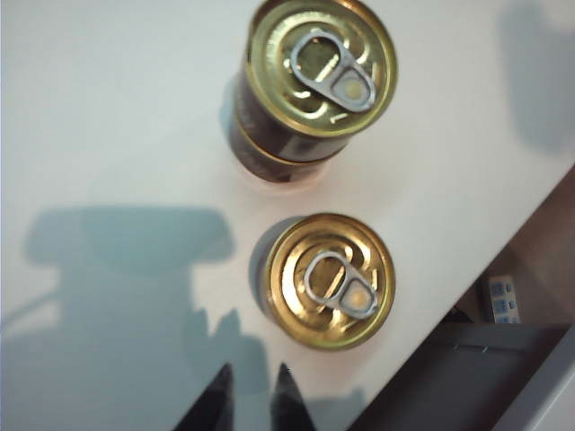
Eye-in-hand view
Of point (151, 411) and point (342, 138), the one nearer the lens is point (342, 138).
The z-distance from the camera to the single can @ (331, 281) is sixteen centimetres.
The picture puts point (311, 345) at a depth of sixteen centimetres.
